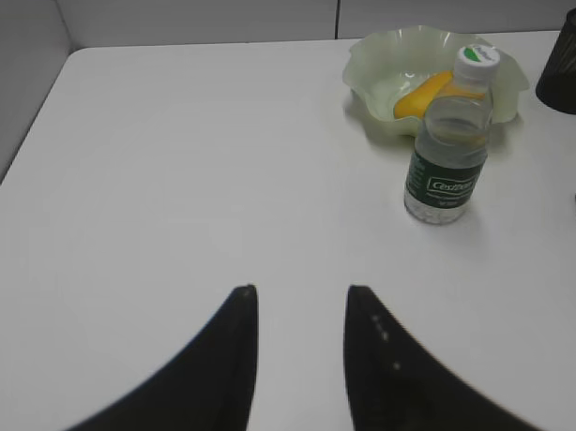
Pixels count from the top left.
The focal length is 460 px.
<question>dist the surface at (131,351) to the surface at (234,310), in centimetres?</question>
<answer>30.3 centimetres</answer>
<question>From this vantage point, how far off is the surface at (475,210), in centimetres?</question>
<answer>46.6 centimetres</answer>
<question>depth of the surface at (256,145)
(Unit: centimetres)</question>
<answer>53.3 centimetres</answer>
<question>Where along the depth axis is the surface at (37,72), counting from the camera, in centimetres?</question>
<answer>57.7 centimetres</answer>
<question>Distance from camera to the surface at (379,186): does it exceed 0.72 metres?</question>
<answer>no</answer>
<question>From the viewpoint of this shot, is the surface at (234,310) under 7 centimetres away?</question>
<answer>no</answer>
